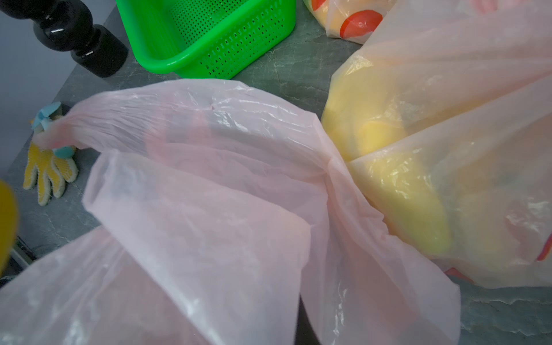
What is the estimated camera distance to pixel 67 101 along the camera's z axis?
453 mm

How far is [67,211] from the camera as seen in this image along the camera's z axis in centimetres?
35.1

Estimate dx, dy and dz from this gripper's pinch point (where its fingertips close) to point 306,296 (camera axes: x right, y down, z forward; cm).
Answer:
(1.8, 2.6, 2.8)

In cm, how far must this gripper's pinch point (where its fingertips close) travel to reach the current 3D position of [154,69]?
27.6

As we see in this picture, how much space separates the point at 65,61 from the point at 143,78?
27.0cm

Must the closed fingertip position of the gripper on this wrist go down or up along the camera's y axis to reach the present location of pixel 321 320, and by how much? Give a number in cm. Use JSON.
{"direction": "down", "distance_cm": 4.5}

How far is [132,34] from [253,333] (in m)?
0.367

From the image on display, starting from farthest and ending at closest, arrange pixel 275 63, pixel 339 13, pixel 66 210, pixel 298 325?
pixel 66 210
pixel 275 63
pixel 339 13
pixel 298 325

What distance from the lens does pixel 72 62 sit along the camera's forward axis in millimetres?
486

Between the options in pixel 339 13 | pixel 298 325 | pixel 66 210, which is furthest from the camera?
pixel 66 210

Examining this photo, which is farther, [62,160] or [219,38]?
[62,160]

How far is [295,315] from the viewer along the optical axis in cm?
6.9

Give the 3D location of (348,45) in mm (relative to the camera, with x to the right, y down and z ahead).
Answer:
(106, -170, 288)

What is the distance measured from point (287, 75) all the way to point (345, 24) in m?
0.098

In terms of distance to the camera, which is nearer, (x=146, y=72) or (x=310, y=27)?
(x=310, y=27)

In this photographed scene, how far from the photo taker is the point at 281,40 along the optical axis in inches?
12.64

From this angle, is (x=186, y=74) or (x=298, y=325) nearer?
(x=298, y=325)

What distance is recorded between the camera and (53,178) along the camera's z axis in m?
0.371

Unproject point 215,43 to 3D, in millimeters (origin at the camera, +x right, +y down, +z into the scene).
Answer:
(-81, -152, 252)

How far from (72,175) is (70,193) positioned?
0.032 metres

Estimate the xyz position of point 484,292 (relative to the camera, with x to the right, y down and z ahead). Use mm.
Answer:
(189, 107, 176)

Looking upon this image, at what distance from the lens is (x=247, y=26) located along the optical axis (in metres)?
0.264

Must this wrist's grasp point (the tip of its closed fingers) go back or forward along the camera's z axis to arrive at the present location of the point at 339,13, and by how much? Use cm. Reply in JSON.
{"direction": "forward", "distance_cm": 14.9}

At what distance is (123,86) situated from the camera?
1.350ft

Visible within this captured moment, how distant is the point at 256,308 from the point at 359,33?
297 mm

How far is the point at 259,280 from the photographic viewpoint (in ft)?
0.245

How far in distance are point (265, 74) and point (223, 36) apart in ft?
0.272
